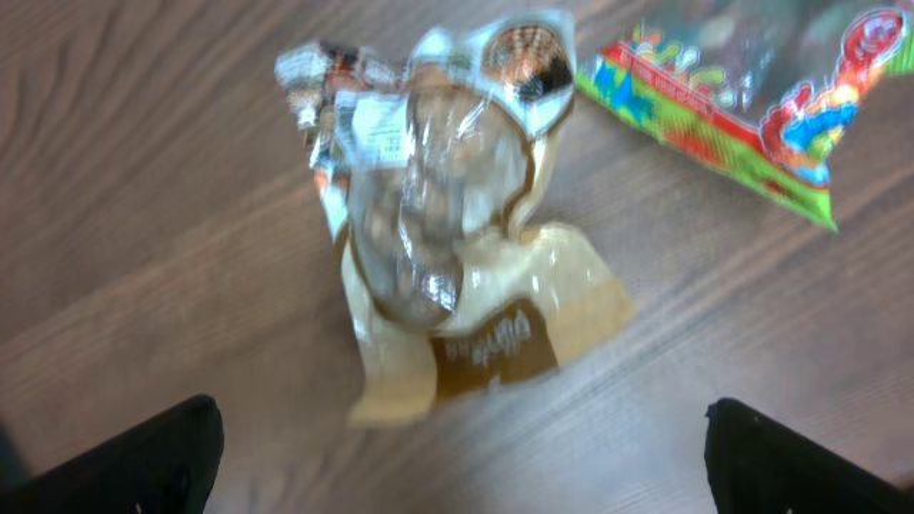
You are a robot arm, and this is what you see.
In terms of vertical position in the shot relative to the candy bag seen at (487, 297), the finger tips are further down.
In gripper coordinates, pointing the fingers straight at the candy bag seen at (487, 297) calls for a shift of 1.6 cm to the right and 5.7 cm down.
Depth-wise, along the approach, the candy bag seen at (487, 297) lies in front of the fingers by 14.4 cm.
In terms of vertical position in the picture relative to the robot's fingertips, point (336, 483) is further down.
